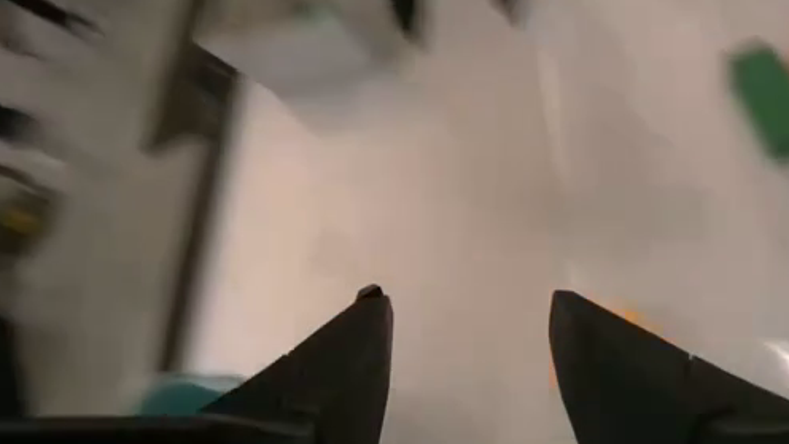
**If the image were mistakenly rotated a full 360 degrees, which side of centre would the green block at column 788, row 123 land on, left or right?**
right

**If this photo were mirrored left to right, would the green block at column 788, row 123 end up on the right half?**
no

